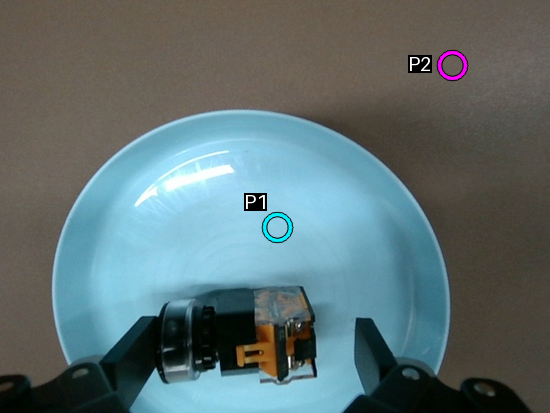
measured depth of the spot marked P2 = 149 mm
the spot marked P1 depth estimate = 158 mm
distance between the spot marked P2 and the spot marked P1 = 109 mm
